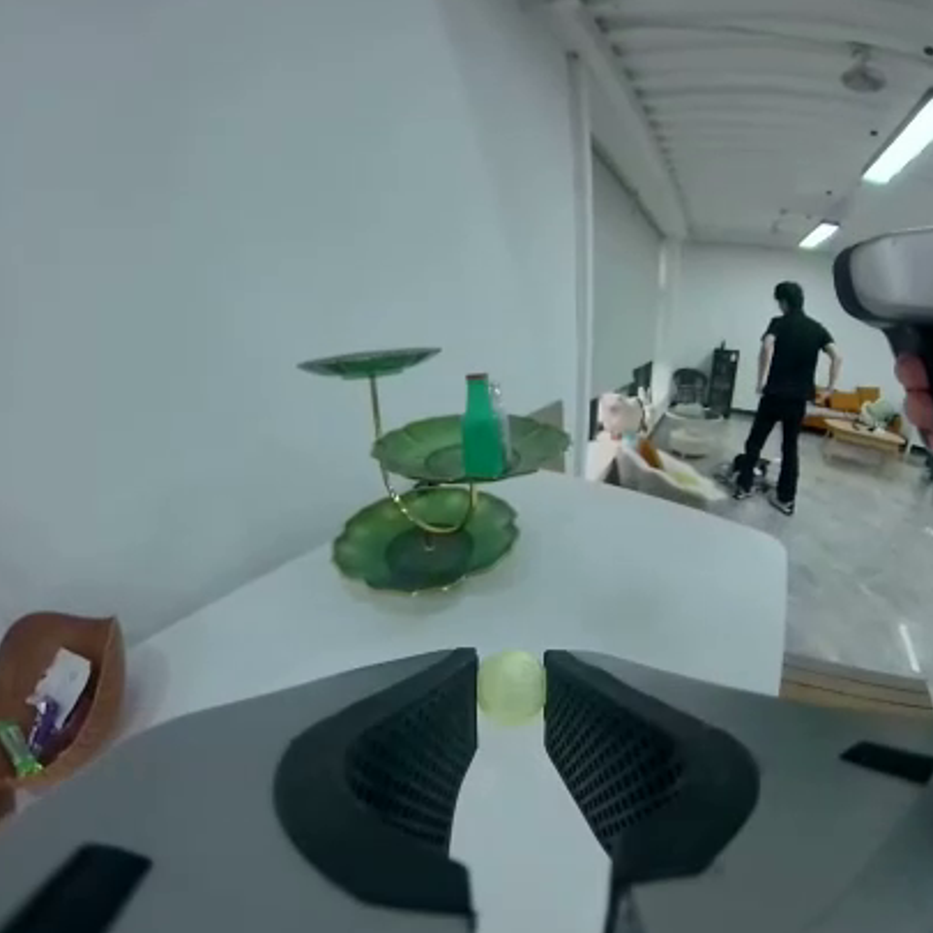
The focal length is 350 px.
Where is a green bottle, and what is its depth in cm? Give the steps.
Pixel: (484, 427)
Endpoints: (484, 374), (484, 478)
Size in the image = 478 - 374 = 104 px
Physical size ≈ 9.4 cm
Depth = focal length × physical size / size in the image = 350 × 9.4 / 104 = 31.6 cm
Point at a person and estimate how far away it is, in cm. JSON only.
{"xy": [784, 395], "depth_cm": 228.7}
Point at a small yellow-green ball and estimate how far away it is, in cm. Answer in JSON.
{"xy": [510, 689], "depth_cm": 10.7}
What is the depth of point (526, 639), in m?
0.348
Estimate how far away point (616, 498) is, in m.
0.613
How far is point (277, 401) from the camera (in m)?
0.527
